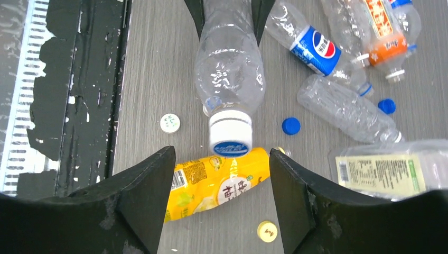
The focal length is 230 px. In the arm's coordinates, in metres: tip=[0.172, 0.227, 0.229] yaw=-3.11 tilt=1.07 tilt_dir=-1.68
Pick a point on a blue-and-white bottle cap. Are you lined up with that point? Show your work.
Blue-and-white bottle cap: pixel (231, 121)
Where the gripper would land, going straight down: (216, 154)
Gap right in the picture ~ 0.007 m
Gap up in the picture ~ 0.022 m
Picture right, in the arm's axes = (cos(yaw), sin(yaw)) = (cos(-3.11), sin(-3.11)) = (-1.000, -0.032)
Picture up, in the arm's axes = (-sin(yaw), cos(yaw)) = (0.032, -1.000)
Move = gap right * picture right + gap up * picture up = 0.007 * (-1.000, -0.032) + 0.022 * (0.032, -1.000) = (-0.006, -0.022) m
Target = tip + move = (0.172, 0.227) + (-0.006, -0.022) = (0.166, 0.205) m
Distance to move = sqrt((-0.006)**2 + (-0.022)**2) = 0.023 m
Lined up (within 0.02 m)? 0.023 >= 0.02, so no
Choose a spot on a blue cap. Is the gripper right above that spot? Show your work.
Blue cap: pixel (291, 124)
Where the gripper would land, going straight down: (216, 154)
Gap right in the picture ~ 0.172 m
Gap up in the picture ~ 0.066 m
Picture right, in the arm's axes = (cos(yaw), sin(yaw)) = (cos(-3.11), sin(-3.11)) = (-1.000, -0.032)
Picture up, in the arm's axes = (-sin(yaw), cos(yaw)) = (0.032, -1.000)
Move = gap right * picture right + gap up * picture up = 0.172 * (-1.000, -0.032) + 0.066 * (0.032, -1.000) = (-0.170, -0.072) m
Target = tip + move = (0.172, 0.227) + (-0.170, -0.072) = (0.002, 0.155) m
Distance to move = sqrt((-0.170)**2 + (-0.072)**2) = 0.185 m
Lined up (within 0.02 m)? 0.185 >= 0.02, so no
